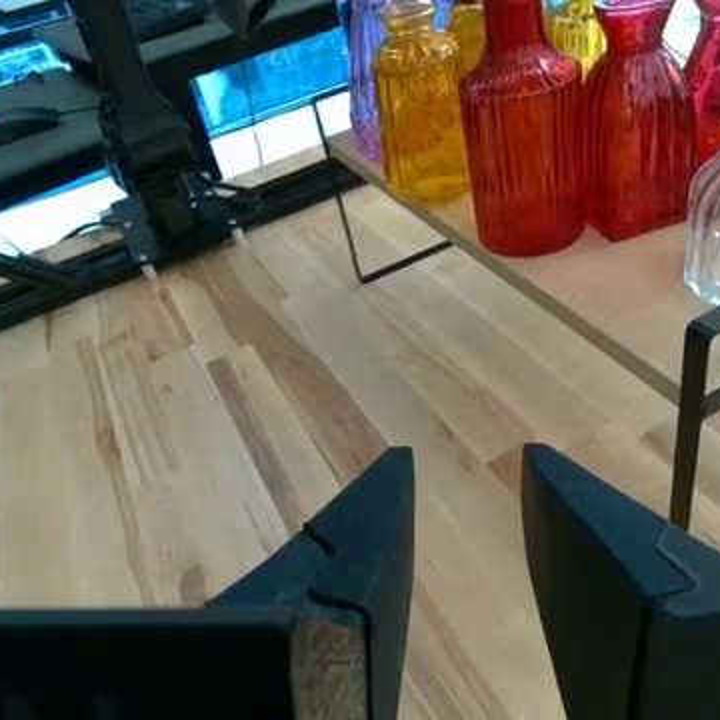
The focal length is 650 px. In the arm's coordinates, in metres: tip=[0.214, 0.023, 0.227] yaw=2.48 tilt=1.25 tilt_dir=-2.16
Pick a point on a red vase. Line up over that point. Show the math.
Red vase: pixel (523, 89)
Spot straight below the gripper: below the picture
Gap right in the picture ≈ 0.038 m
Gap up in the picture ≈ 0.240 m
Picture right, in the arm's axes = (cos(yaw), sin(yaw)) = (cos(2.48), sin(2.48)) = (-0.789, 0.614)
Picture up, in the arm's axes = (-sin(yaw), cos(yaw)) = (-0.614, -0.789)
Move = gap right * picture right + gap up * picture up = 0.038 * (-0.789, 0.614) + 0.240 * (-0.614, -0.789) = (-0.177, -0.166) m
New position = tip + move = (0.214, 0.023) + (-0.177, -0.166) = (0.037, -0.143) m
Distance to move = sqrt((-0.177)^2 + (-0.166)^2) = 0.243 m
Lined up already (within 0.02 m)? 0.243 >= 0.02, so no
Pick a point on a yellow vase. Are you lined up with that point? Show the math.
Yellow vase: pixel (417, 59)
Spot straight below the gripper: below the picture
Gap right in the picture ≈ -0.011 m
Gap up in the picture ≈ 0.323 m
Picture right, in the arm's axes = (cos(yaw), sin(yaw)) = (cos(2.48), sin(2.48)) = (-0.789, 0.614)
Picture up, in the arm's axes = (-sin(yaw), cos(yaw)) = (-0.614, -0.789)
Move = gap right * picture right + gap up * picture up = -0.011 * (-0.789, 0.614) + 0.323 * (-0.614, -0.789) = (-0.190, -0.262) m
New position = tip + move = (0.214, 0.023) + (-0.190, -0.262) = (0.024, -0.239) m
Distance to move = sqrt((-0.190)^2 + (-0.262)^2) = 0.324 m
Lined up (within 0.02 m)? 0.324 >= 0.02, so no
